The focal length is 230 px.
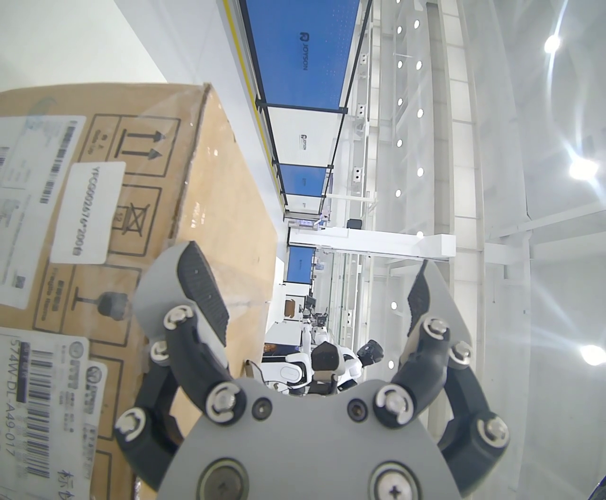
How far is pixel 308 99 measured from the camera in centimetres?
265.3

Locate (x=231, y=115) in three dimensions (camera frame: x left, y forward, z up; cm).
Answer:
(75.6, 212.1, 129.0)

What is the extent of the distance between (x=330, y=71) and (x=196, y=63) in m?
1.418

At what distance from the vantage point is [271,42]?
2.043 m

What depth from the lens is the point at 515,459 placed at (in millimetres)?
3508

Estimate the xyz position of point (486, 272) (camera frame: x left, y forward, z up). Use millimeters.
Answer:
(-3839, 4805, -509)

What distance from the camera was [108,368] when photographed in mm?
87

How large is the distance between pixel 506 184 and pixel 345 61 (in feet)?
13.868

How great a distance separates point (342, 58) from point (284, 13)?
63.9 centimetres

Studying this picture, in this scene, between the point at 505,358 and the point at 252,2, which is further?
the point at 505,358

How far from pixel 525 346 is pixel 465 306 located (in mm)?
1323

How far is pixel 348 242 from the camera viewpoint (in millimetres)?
5646

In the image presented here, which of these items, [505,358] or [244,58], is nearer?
[244,58]

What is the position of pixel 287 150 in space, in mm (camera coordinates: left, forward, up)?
(376, 3709, 1636)

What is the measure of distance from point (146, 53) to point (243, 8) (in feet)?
7.791

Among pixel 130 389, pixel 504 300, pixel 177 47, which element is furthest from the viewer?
pixel 504 300

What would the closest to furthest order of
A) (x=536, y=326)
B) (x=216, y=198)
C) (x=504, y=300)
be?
1. (x=216, y=198)
2. (x=536, y=326)
3. (x=504, y=300)

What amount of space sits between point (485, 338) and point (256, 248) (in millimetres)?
6094

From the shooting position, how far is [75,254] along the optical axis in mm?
94

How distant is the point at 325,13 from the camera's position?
1747 millimetres

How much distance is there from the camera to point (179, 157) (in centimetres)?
10.7

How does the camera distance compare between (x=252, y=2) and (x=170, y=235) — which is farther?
(x=252, y=2)

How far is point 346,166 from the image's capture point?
6788mm
